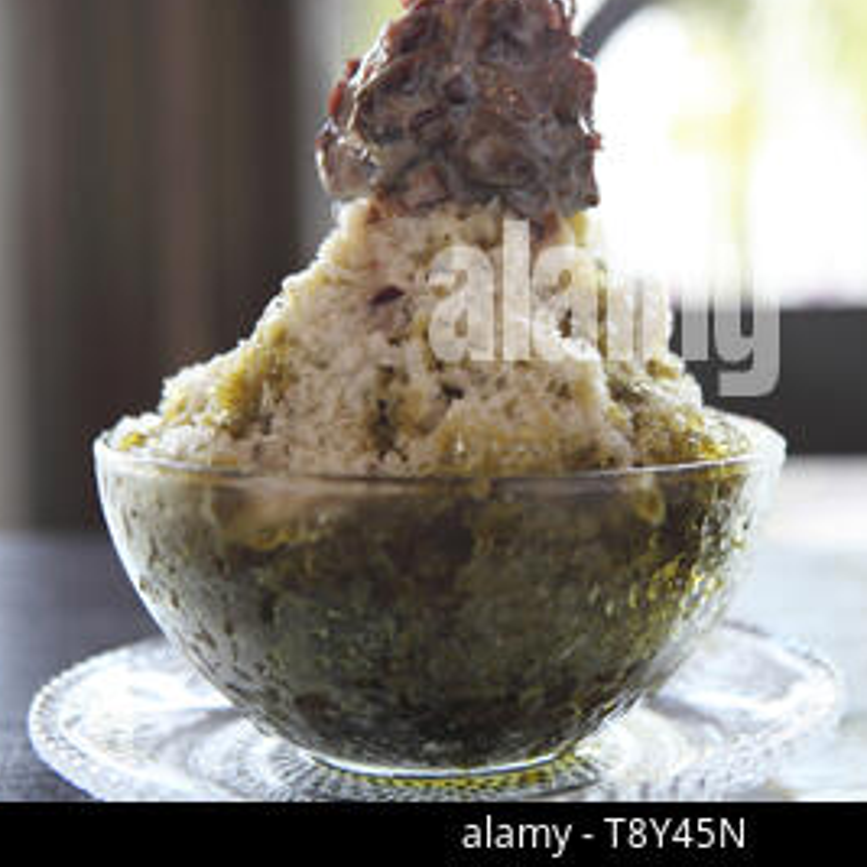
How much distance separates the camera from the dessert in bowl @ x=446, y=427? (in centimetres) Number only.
46.3
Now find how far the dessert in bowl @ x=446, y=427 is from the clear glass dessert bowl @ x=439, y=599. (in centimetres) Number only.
3.3
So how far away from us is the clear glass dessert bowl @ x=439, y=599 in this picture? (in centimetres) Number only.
45.8
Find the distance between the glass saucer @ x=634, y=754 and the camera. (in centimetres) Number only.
50.2
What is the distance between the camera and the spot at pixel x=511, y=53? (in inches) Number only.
19.6
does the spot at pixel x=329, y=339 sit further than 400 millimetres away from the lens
Yes
